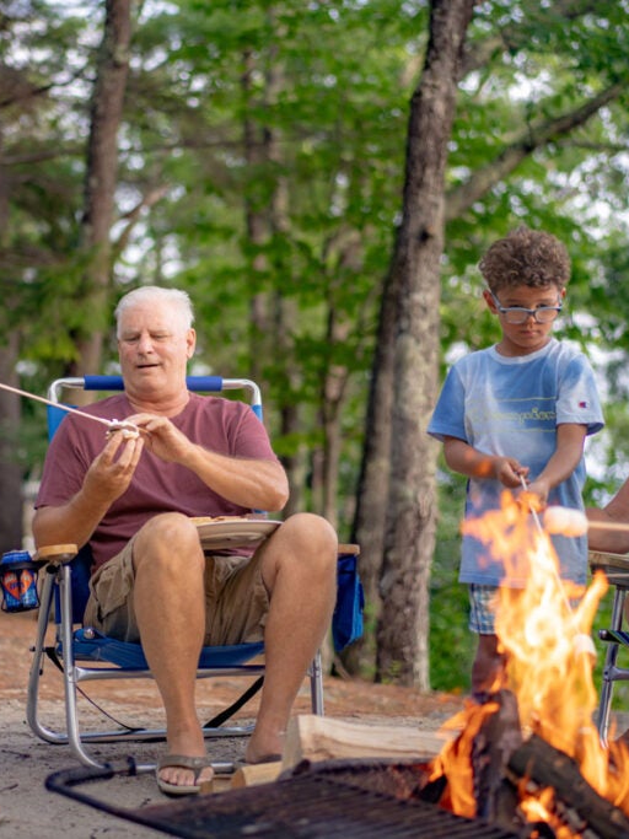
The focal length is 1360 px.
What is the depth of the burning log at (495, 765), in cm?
234.4
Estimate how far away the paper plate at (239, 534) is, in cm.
336.1
